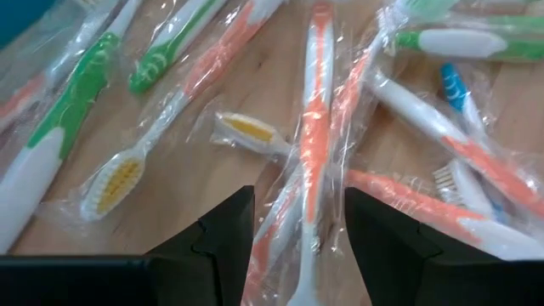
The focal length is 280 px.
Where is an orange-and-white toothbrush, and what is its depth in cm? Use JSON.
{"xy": [320, 47], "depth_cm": 14.1}
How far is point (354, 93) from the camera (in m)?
0.132
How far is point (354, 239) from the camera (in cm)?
9.1
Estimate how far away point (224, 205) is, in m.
0.086
